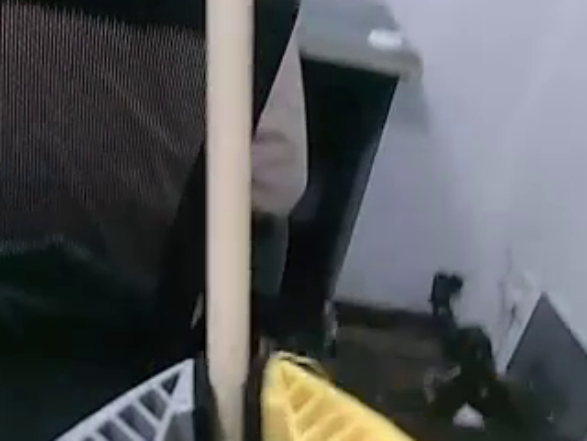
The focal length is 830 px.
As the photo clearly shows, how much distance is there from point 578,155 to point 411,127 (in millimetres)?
335

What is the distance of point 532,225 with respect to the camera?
4.432 ft

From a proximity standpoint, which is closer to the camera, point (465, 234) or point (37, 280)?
point (37, 280)

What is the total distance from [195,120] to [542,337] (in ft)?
2.99

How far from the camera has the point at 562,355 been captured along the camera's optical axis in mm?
1234

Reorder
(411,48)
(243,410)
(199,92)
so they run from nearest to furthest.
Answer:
(243,410) → (199,92) → (411,48)

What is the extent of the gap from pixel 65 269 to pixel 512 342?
0.96 metres

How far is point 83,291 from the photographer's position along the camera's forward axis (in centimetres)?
57.9

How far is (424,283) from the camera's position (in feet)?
5.29

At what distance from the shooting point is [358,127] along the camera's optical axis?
1365mm

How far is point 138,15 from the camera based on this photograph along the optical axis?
46.9 cm

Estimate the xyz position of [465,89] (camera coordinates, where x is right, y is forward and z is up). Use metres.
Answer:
(0.297, 1.464, 0.227)

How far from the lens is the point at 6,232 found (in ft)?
1.80

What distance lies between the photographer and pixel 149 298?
0.61 metres

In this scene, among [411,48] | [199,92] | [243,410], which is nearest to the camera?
[243,410]

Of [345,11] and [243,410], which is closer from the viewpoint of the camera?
[243,410]

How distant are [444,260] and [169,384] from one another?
4.900 ft

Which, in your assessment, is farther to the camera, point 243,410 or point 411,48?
point 411,48

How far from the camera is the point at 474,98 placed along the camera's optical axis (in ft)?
4.80

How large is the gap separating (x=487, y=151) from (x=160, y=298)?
998 mm

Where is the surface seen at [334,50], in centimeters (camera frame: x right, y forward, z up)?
(6.2, 127.5, 25.8)

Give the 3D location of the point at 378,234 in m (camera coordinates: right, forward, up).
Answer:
(0.163, 1.599, -0.026)

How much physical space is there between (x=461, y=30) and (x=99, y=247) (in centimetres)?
101.8
